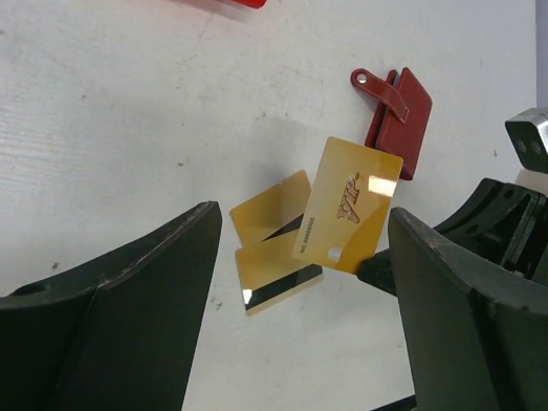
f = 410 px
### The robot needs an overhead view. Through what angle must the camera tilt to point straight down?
37°

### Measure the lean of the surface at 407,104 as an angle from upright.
82°

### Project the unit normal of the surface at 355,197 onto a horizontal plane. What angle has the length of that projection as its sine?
41°

